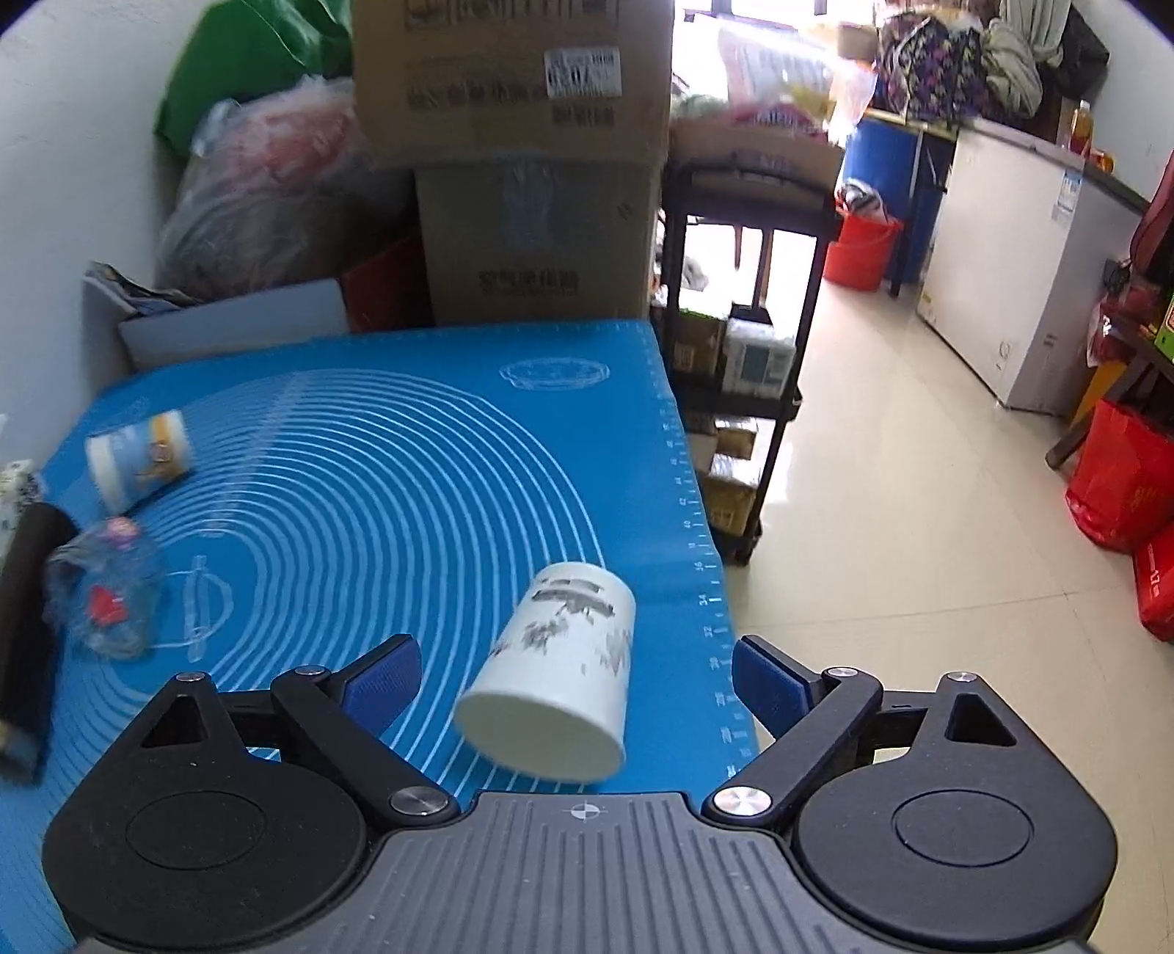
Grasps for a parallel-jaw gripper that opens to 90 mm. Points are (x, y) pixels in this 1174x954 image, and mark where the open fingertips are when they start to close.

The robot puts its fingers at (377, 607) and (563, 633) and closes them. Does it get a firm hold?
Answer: No

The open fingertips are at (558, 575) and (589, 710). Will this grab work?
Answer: No

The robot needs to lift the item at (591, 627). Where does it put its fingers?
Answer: [[473, 652], [655, 669]]

